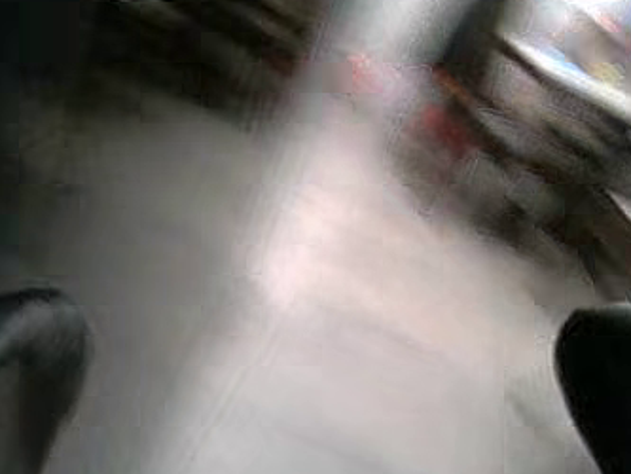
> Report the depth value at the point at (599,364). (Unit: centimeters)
I'd say 9.6 centimeters.
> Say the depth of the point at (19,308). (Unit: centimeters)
7.7 centimeters or so.
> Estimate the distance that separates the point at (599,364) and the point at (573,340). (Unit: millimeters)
Close to 11 millimeters.
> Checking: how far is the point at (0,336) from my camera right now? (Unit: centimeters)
Around 7.6 centimeters.
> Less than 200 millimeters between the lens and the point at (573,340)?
Yes
